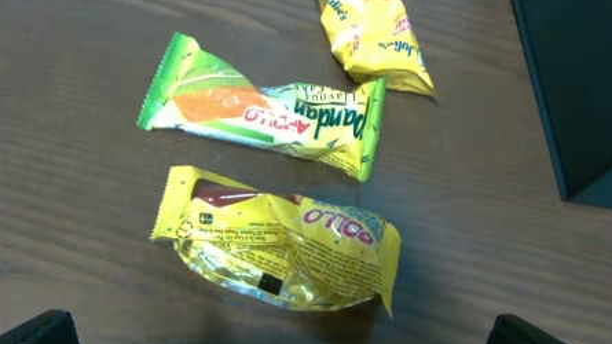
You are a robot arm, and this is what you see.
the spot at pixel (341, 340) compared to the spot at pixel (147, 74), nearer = the spot at pixel (341, 340)
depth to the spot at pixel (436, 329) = 0.200 m
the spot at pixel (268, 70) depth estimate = 0.270 m
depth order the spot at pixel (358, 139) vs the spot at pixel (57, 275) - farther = the spot at pixel (358, 139)
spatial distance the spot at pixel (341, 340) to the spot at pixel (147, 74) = 0.179 m
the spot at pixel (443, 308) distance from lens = 0.206 m
